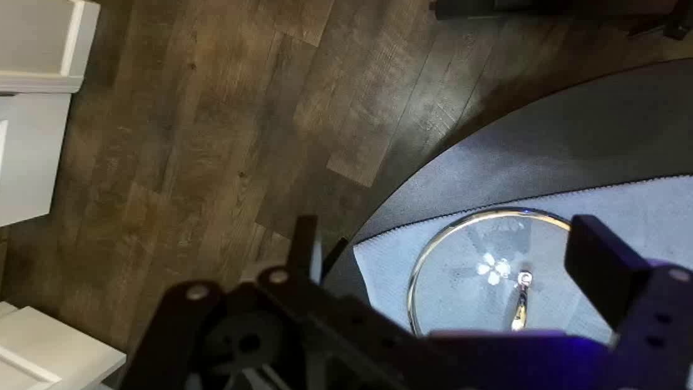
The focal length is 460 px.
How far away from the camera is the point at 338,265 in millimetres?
611

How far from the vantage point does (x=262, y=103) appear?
4.811 ft

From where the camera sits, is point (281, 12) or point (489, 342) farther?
point (281, 12)

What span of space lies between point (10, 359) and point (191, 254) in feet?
2.203

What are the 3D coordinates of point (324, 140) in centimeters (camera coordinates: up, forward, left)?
(17.0, 143.1, 6.7)

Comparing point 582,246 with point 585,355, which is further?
point 582,246

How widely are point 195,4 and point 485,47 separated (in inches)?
35.45

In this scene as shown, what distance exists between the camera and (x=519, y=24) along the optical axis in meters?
1.192

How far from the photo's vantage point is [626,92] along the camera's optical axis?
477 mm

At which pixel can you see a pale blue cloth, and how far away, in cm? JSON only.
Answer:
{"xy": [677, 215], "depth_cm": 49.0}

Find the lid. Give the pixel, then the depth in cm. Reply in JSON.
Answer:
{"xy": [488, 297], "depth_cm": 55.6}

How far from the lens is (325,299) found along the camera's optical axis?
104 mm

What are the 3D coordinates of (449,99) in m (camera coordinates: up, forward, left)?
(0.273, 1.295, -0.294)

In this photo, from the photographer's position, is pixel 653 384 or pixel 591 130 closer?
pixel 653 384

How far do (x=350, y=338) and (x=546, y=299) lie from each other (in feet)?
1.697

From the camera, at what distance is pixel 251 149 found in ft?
4.954

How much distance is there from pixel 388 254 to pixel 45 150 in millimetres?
1474

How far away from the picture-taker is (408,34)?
129.1 cm

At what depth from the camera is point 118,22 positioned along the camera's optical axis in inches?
59.72
